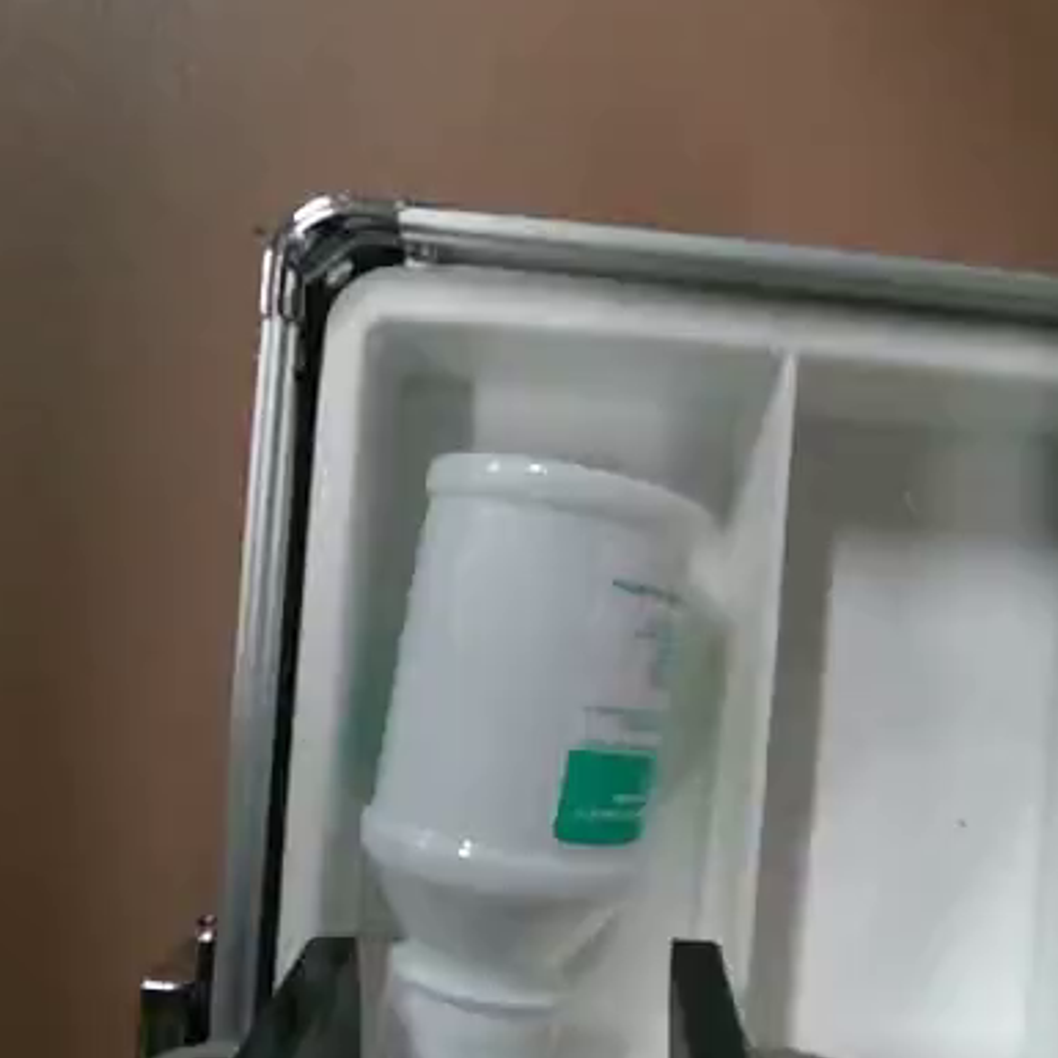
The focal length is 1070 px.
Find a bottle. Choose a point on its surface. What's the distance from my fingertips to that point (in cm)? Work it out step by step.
Where the fingertips would meet: at (517, 990), depth ≈ 15.6 cm
Bottle: at (529, 768), depth ≈ 15.5 cm
Ahead = object depth − fingertip depth = 15.5 − 15.6 = -0.1 cm
Right of the fingertips ≈ 0.2 cm
Down from the fingertips ≈ -3.3 cm
Straight-line distance = √(ahead² + right² + down²) = √((-0.1)² + 0.2² + (-3.3)²) = 3.3 cm
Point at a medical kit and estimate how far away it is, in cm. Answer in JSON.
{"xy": [1009, 658], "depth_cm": 20.1}
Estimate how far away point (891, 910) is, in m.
0.201
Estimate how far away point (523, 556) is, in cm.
15.5
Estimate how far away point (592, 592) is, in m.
0.157
